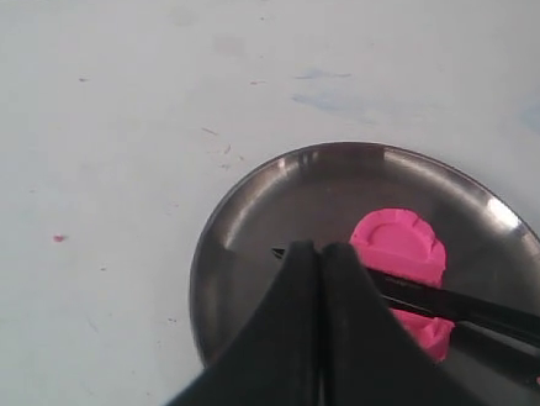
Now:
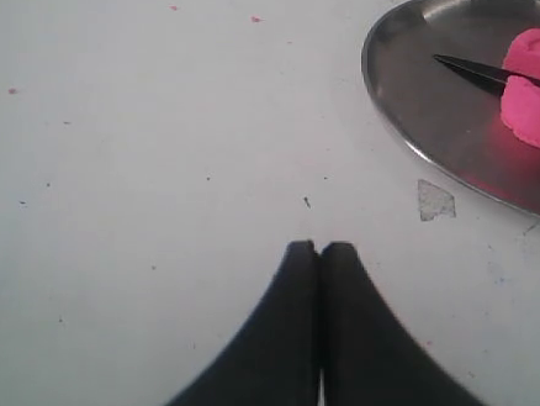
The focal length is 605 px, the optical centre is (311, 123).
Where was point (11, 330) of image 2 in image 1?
out of view
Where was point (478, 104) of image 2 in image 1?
hidden
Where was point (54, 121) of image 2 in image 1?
out of view
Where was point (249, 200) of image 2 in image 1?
out of view
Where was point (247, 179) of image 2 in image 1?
out of view
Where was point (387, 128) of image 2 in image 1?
hidden
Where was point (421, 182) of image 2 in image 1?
out of view
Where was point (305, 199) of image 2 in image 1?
out of view
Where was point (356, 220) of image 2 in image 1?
out of view
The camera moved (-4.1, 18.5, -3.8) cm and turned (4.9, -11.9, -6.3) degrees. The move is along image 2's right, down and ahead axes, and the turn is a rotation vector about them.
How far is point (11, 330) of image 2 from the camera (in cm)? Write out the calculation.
Same point in image 1: out of view, so can't triangulate
Estimated depth ≈ 24.0 cm
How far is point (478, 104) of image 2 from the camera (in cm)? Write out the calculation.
Same point in image 1: hidden, so can't triangulate
Estimated depth ≈ 39.8 cm
